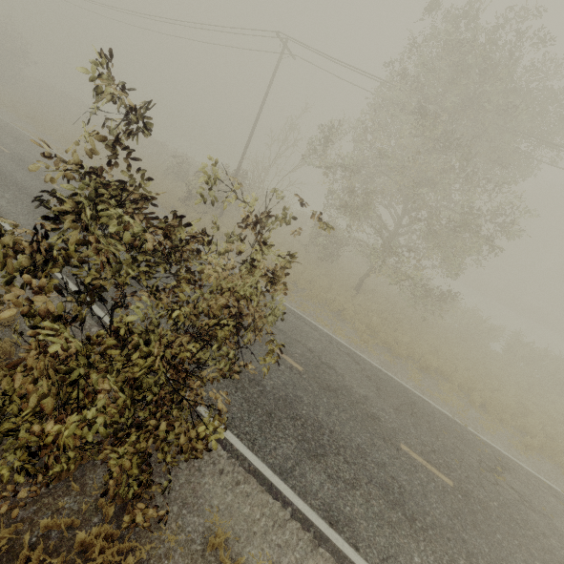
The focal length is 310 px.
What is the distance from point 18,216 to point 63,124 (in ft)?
80.6

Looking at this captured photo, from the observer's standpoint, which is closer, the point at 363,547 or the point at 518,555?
the point at 363,547

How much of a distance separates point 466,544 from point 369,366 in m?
5.82

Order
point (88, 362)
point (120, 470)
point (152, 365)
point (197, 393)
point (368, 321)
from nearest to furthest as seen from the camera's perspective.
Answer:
point (88, 362) → point (152, 365) → point (120, 470) → point (197, 393) → point (368, 321)

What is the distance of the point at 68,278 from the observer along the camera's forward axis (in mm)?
9611

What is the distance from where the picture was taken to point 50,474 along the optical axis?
13.5 feet

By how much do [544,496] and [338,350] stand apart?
292 inches

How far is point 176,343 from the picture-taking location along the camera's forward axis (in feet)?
15.3

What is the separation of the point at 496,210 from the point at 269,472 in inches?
511

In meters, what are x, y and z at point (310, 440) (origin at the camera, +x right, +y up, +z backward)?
(0.72, -3.99, -7.84)

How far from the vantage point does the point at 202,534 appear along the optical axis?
17.8ft

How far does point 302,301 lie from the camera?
51.5ft

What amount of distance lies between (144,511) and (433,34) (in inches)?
717

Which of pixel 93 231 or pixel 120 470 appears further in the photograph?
pixel 120 470

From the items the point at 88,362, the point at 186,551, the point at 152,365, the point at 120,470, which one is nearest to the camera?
the point at 88,362

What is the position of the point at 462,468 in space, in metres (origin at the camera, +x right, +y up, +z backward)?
(5.27, -5.44, -9.18)

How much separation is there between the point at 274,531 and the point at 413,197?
45.3ft

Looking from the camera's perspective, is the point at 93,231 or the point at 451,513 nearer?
the point at 93,231

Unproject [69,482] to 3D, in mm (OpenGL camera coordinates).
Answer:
(-3653, -3427, -5278)

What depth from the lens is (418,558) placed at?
21.0ft

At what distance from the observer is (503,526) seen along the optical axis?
7.91m

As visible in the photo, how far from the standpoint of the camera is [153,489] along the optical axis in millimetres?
4599
